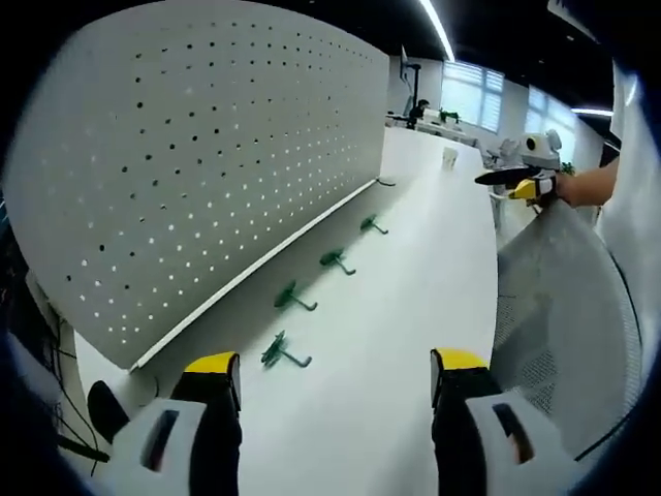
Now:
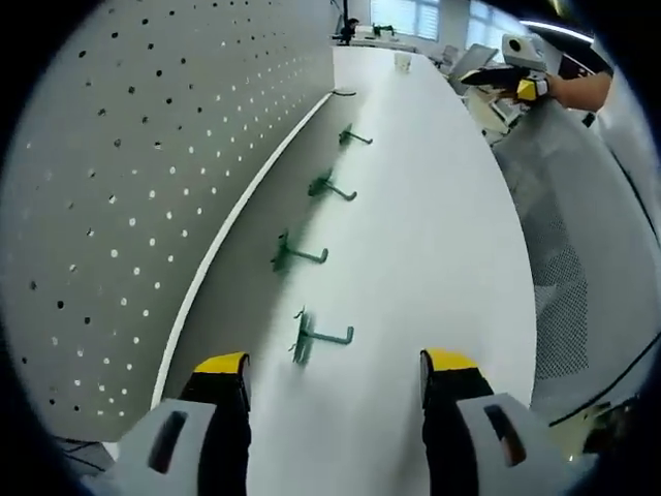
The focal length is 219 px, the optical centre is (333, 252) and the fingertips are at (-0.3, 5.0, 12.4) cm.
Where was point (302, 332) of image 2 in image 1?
[277, 347]
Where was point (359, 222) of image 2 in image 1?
[354, 290]
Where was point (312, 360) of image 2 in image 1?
[276, 367]
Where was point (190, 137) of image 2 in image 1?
[229, 186]
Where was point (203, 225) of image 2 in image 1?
[226, 269]
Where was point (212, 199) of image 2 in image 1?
[238, 252]
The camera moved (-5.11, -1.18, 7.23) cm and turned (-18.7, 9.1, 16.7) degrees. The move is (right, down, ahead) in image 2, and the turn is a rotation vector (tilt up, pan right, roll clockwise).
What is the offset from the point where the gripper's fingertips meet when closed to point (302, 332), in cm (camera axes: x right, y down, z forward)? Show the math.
In image 1: (277, 347)
Lens distortion: too large to triangulate
Depth by eye ≈ 15.7 cm
Right of the camera ≈ -2.4 cm
Down from the camera ≈ 6.0 cm
From the fingertips = (right, down, depth) - fingertips = (-2.4, 6.0, 15.7) - (-0.3, 5.0, 12.4) = (-2.1, 1.0, 3.3) cm
Would the fingertips close on that exact spot? no
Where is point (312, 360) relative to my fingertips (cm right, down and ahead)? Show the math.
In image 1: (276, 367)
Lens distortion: too large to triangulate
Depth by eye ≈ 15.3 cm
Right of the camera ≈ -1.6 cm
Down from the camera ≈ 8.3 cm
From the fingertips = (right, down, depth) - fingertips = (-1.6, 8.3, 15.3) - (-0.3, 5.0, 12.4) = (-1.3, 3.3, 2.9) cm
Would the fingertips close on that exact spot? no
